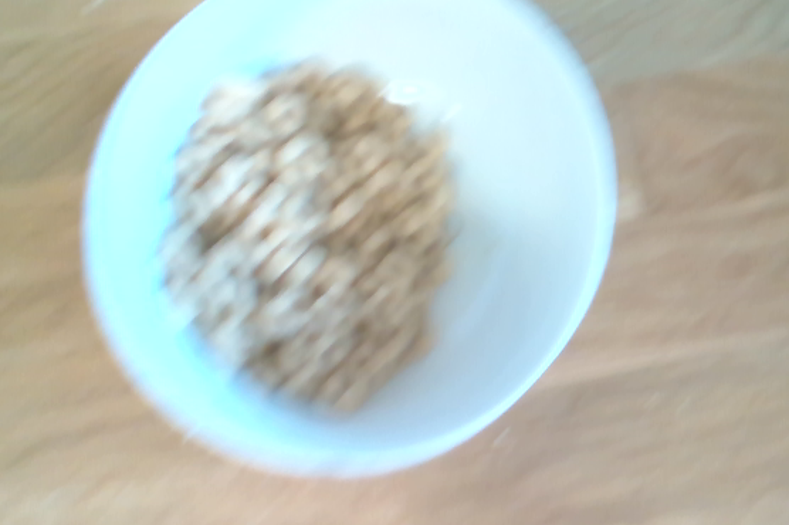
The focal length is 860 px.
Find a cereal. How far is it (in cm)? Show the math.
Pixel: (307, 250)
Endpoints: (285, 396), (333, 69)
Size in the image = √((333 − 285)² + (396 − 69)²) = 331 px
Real size ≈ 10.6 cm
Depth = focal length × real size / size in the image = 860 × 10.6 / 331 = 27.5 cm
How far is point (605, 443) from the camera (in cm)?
29.0
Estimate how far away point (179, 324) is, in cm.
25.3
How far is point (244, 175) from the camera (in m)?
0.26
